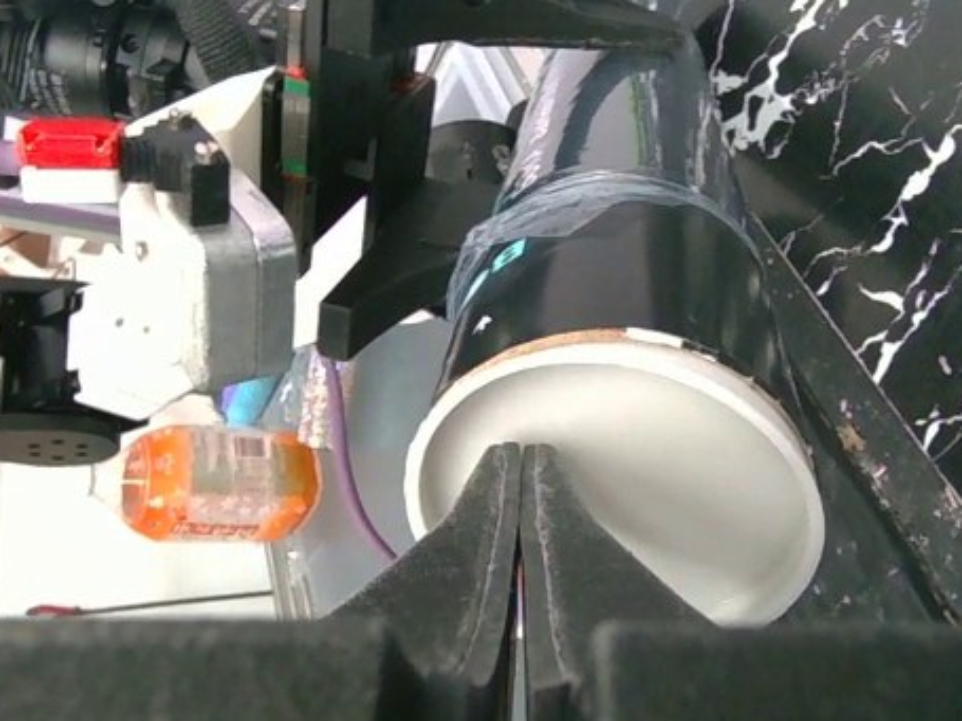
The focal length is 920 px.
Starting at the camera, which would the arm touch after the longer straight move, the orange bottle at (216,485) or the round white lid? The orange bottle
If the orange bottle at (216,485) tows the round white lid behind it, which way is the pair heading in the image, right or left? Left
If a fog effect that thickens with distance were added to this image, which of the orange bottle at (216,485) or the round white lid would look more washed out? The orange bottle
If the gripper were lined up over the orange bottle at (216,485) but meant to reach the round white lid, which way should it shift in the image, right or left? Right
